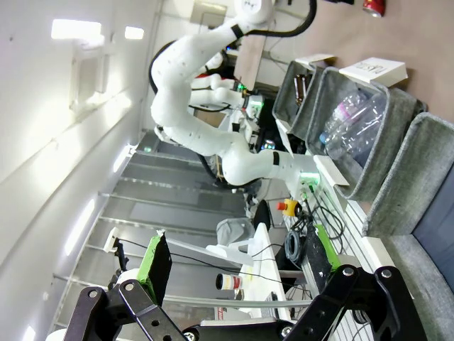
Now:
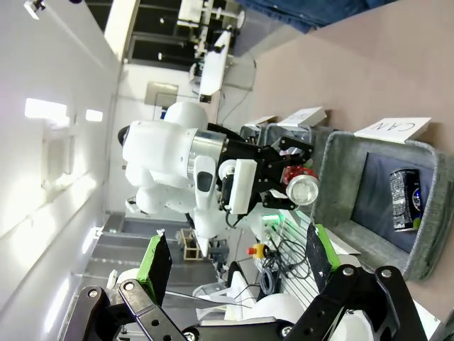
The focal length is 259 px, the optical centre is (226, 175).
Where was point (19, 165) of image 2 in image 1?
[45, 88]
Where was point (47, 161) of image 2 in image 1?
[78, 81]
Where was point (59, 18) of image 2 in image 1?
out of view
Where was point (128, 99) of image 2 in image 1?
[172, 17]
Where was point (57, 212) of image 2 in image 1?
[85, 133]
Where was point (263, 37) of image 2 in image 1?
out of view
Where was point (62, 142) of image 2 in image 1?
[96, 61]
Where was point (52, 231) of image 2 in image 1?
[80, 152]
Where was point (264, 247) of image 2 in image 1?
[297, 205]
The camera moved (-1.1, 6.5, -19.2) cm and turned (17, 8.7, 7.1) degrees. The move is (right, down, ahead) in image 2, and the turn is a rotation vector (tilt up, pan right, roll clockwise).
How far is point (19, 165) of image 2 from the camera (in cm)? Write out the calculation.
In image 1: (45, 88)
Lens distortion: too large to triangulate
Depth ~ 188.6 cm
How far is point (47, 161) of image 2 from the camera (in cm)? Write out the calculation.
In image 1: (78, 81)
Lens distortion: too large to triangulate
Depth ~ 250.7 cm
